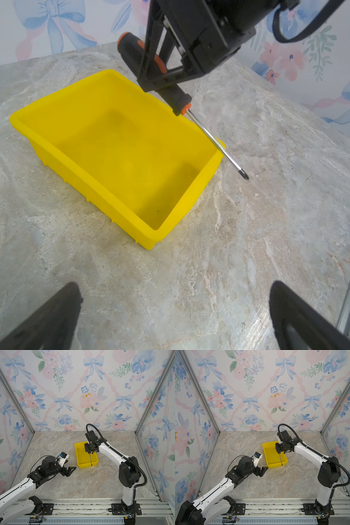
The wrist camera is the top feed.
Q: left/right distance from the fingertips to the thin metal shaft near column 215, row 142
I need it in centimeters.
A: Best guess: 5.6 cm right.
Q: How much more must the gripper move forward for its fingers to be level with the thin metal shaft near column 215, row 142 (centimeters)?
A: 19.3 cm.
